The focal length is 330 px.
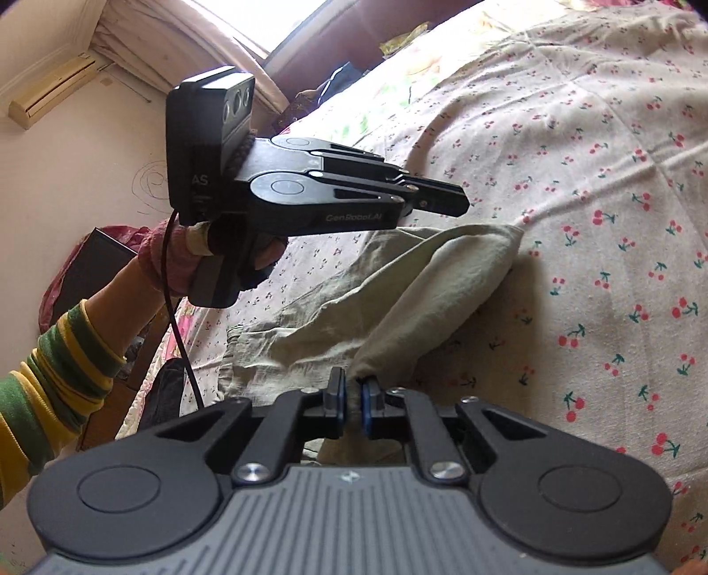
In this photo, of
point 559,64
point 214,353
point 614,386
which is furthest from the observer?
point 214,353

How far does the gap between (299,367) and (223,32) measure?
2.42 meters

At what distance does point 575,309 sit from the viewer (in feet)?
0.55

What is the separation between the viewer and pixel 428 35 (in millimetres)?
779

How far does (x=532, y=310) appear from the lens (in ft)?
0.63

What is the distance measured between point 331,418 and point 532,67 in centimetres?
49.7

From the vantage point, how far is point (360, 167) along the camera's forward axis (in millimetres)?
217

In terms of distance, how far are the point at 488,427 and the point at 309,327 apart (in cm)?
26.6

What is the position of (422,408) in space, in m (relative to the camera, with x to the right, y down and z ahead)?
(0.020, 0.031, 0.085)

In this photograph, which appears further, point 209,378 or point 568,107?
point 209,378

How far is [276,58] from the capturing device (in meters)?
1.83

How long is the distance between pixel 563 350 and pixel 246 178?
0.21 meters

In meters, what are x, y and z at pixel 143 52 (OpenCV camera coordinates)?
(-1.621, -1.920, 1.660)

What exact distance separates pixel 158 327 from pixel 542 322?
4.892ft

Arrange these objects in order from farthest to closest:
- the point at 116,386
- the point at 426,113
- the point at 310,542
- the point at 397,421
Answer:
the point at 116,386, the point at 426,113, the point at 397,421, the point at 310,542

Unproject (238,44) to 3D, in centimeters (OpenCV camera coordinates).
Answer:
(-76.8, -174.4, 169.1)

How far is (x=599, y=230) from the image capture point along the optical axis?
0.17m

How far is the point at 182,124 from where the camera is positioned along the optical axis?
0.441ft

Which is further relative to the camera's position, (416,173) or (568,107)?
(416,173)

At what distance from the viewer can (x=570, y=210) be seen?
0.642ft

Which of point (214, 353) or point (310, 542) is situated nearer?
point (310, 542)

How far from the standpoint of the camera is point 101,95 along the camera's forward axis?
64.55 inches

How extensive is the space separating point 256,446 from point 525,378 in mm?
168
